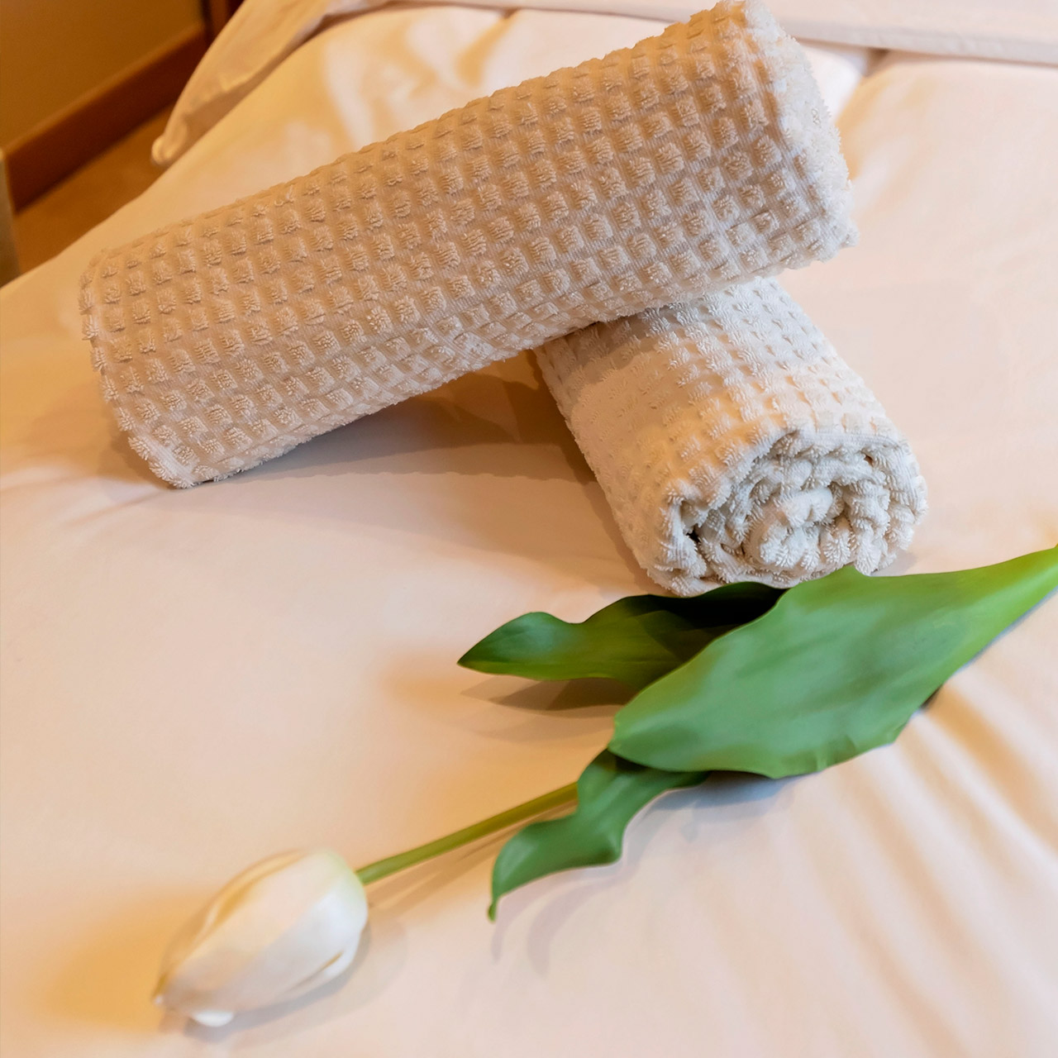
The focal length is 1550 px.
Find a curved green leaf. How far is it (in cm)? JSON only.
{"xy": [618, 637], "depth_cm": 58.9}
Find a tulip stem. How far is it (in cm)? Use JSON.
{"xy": [467, 834], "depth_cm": 52.1}
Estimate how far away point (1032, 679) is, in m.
0.595
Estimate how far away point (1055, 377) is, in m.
0.744
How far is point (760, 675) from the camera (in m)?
0.558
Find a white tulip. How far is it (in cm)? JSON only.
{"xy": [264, 939], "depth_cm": 47.1}
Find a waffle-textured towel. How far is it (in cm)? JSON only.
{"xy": [736, 441], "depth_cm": 58.4}
